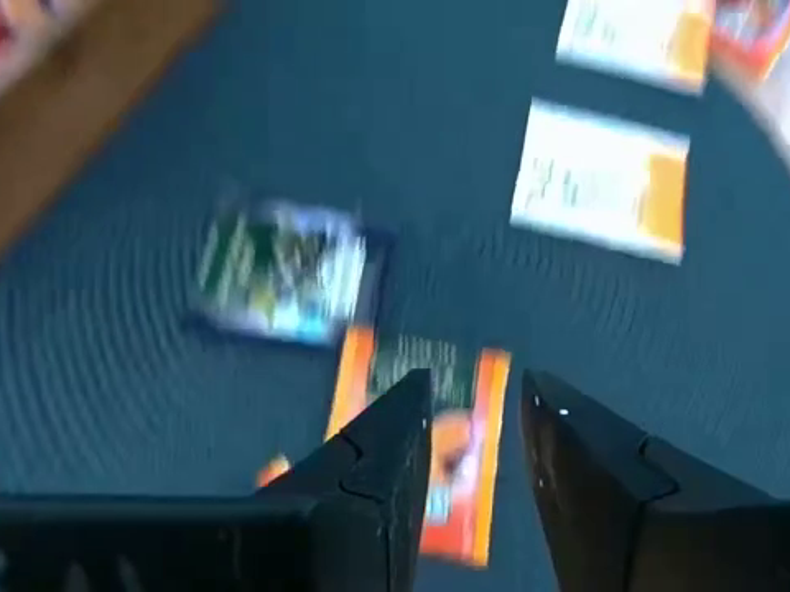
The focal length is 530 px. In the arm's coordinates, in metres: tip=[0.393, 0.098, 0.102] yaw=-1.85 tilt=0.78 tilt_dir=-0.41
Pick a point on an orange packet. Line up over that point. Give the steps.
Orange packet: at (464, 469)
Going straight down, the gripper lands at: (424, 463)
Offset right in the image ≈ 0.015 m
Offset up in the image ≈ -0.003 m
Image right, in the arm's axes = (cos(yaw), sin(yaw)) = (cos(-1.85), sin(-1.85)) = (-0.276, -0.961)
Image up, in the arm's axes = (-sin(yaw), cos(yaw)) = (0.961, -0.276)
Move = offset right · image right + offset up · image up = 0.015 · (-0.276, -0.961) + (-0.003) · (0.961, -0.276) = (-0.007, -0.014) m
Target = tip + move = (0.393, 0.098) + (-0.007, -0.014) = (0.386, 0.084) m
Distance to move = √((-0.007)² + (-0.014)²) = 0.016 m
Lined up to begin with (within 0.02 m)? 0.016 < 0.02, so yes
